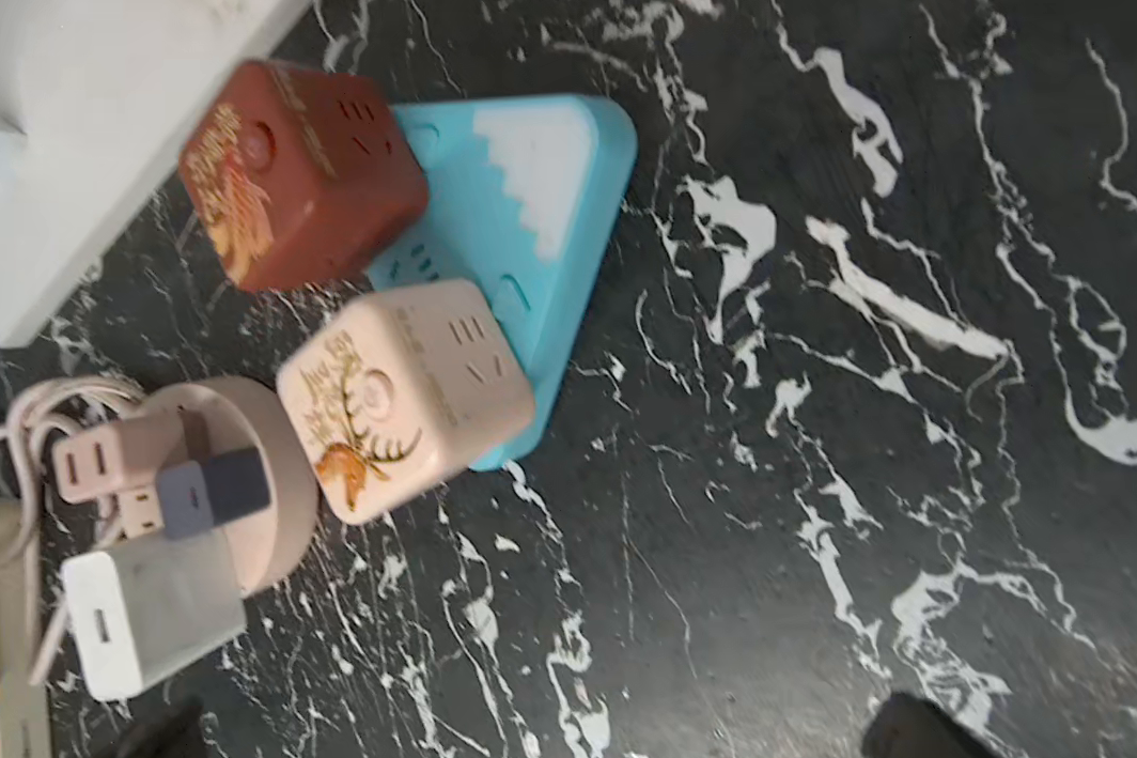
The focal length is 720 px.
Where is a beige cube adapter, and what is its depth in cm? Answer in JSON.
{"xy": [404, 389], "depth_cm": 21.5}
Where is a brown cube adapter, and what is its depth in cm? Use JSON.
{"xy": [305, 180], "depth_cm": 22.8}
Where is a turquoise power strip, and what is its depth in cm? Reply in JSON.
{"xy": [525, 163], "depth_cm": 25.0}
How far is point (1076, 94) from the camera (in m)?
0.23
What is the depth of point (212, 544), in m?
0.32
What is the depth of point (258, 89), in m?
0.23
